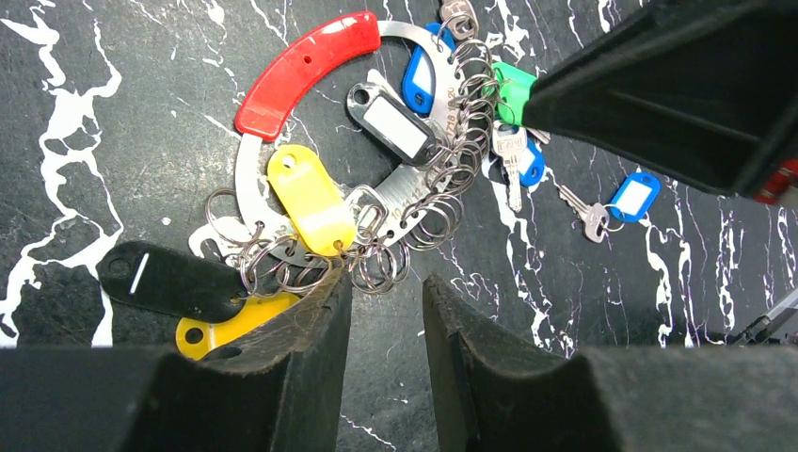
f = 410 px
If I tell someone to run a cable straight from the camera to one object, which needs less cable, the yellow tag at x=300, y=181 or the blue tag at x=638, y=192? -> The yellow tag.
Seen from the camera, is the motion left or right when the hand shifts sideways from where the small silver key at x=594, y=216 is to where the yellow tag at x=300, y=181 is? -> Left.
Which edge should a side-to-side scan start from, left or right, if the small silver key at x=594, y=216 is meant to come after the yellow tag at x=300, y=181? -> Left.
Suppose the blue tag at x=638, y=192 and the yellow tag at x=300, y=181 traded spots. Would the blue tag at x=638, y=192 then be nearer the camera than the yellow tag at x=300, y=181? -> Yes.
